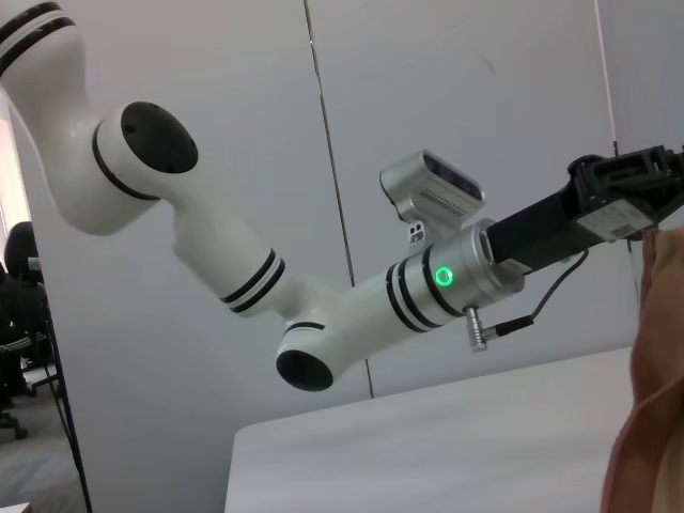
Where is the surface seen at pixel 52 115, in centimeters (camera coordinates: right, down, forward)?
(-21.1, -10.1, 46.6)

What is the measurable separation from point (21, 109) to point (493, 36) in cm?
65.1

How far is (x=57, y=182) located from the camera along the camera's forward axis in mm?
479

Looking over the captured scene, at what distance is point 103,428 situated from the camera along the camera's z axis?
84.4 cm

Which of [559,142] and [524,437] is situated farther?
[559,142]

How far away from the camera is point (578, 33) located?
924 millimetres

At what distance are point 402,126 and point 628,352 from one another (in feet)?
1.45

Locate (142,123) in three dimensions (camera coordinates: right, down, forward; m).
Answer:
(-0.152, -0.099, 0.479)

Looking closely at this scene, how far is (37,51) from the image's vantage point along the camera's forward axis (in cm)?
44.4

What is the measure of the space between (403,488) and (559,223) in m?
0.29

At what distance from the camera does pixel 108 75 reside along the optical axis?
83.3cm

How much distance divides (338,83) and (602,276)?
1.536ft

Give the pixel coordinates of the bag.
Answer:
[654,406]

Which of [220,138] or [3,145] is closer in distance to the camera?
[220,138]

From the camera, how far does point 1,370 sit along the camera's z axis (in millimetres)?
3869

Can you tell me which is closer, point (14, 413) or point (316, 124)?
point (316, 124)

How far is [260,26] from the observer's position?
860 millimetres

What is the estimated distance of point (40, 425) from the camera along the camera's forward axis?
3.62 meters
